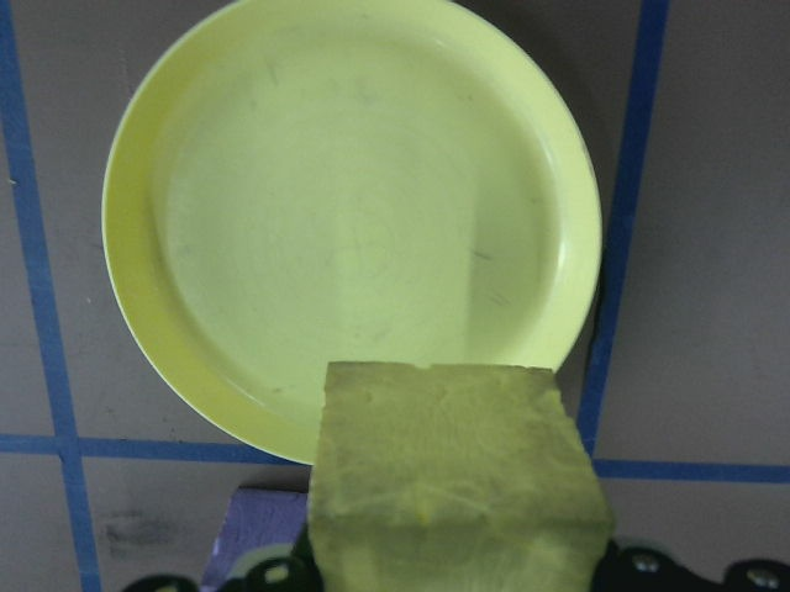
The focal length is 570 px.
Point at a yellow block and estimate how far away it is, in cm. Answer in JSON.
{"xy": [457, 481], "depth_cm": 12.0}
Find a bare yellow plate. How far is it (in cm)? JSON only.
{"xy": [346, 222], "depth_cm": 22.5}
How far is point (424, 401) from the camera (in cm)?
14.4
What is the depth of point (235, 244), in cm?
22.7
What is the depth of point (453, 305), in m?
0.236
